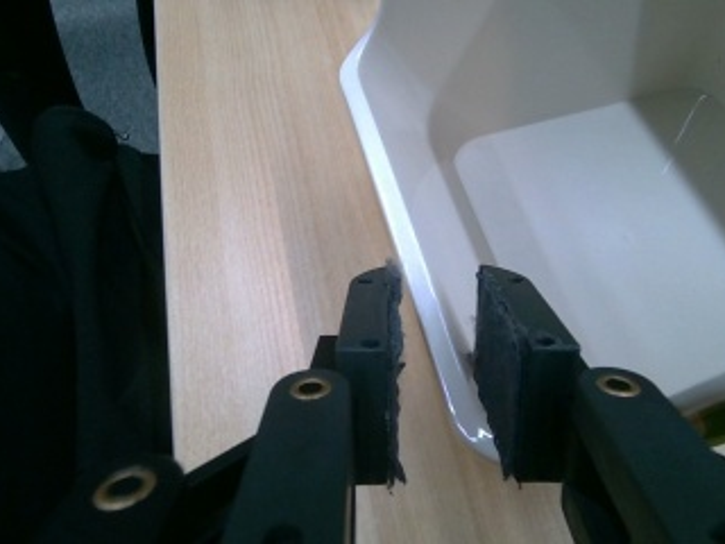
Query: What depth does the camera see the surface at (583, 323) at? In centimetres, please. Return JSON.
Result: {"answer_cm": 16.6}
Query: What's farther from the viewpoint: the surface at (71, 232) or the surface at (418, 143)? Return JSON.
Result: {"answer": "surface at (71, 232)"}
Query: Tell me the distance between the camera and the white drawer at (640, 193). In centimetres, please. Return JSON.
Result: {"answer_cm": 18.7}
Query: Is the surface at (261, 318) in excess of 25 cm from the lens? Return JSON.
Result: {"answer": false}
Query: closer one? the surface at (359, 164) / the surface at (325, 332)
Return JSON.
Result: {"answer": "surface at (325, 332)"}
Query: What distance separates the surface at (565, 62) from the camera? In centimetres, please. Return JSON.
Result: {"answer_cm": 18.8}
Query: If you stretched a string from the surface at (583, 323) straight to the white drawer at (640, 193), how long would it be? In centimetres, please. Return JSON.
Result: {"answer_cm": 6.2}
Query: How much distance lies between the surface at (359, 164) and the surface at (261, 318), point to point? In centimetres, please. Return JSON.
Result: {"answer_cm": 7.7}
